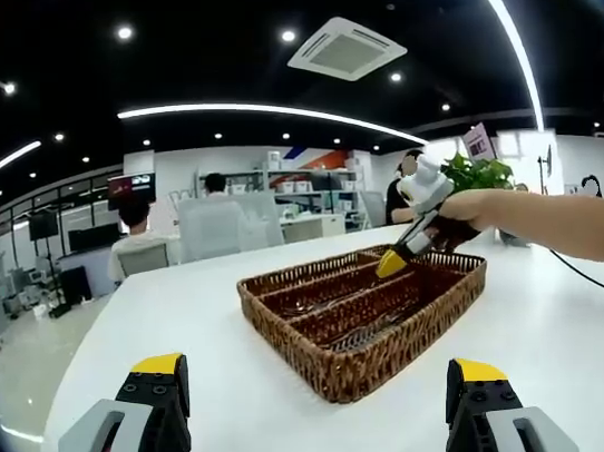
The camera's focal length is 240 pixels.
Q1. which is nearer, pixel x=151, y=99 or pixel x=487, y=111
A1. pixel x=151, y=99

Q2. In this picture, how far from the camera is pixel x=221, y=110? (in metres) Just the number.
A2. 3.75

Q3. What distance separates pixel x=172, y=224 from the camera? (in metres) Just the number.
A3. 4.51

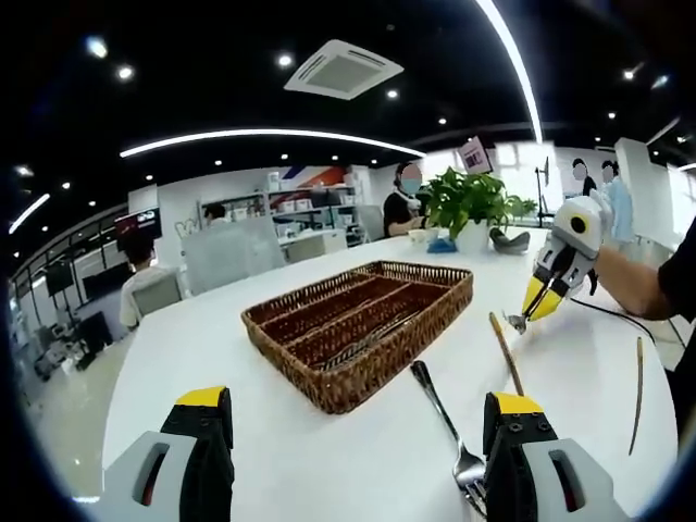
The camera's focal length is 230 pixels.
Q4. which is nearer, pixel x=388, y=169 or pixel x=429, y=298
A4. pixel x=429, y=298

Q5. In this picture, how far from the camera is pixel x=517, y=303? (in metres) Just the number.
A5. 0.35

Q6. What distance separates pixel x=438, y=169 from the camera? (in metres) Just the number.
A6. 4.99

